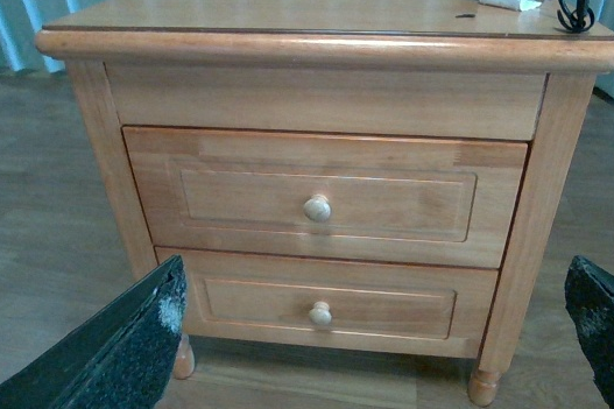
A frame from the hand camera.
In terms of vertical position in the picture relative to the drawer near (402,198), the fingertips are further down.
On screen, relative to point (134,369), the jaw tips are higher.
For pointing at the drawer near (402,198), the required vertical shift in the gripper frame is down.
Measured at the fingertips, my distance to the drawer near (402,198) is 35 cm.
